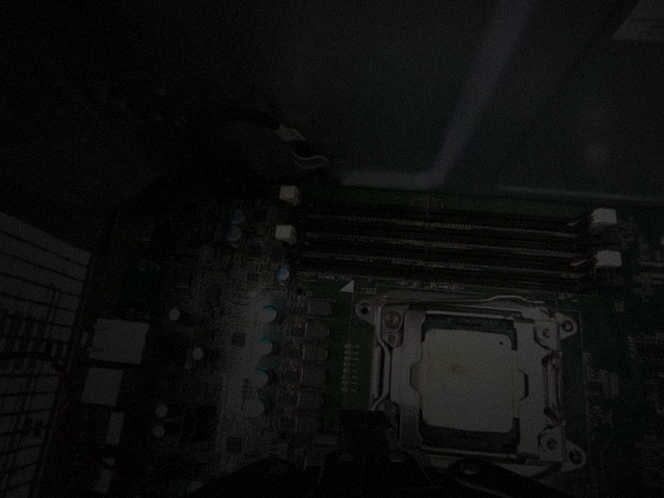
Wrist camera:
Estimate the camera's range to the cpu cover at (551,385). 178 millimetres or so.
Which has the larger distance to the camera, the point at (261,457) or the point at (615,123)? The point at (261,457) is the more distant one.
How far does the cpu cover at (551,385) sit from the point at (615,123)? About 109 millimetres apart.
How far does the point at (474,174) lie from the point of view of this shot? Its depth is about 194 millimetres.
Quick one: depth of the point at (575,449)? Its depth is about 174 millimetres.
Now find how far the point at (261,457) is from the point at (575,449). Roughly 136 millimetres in a straight line.
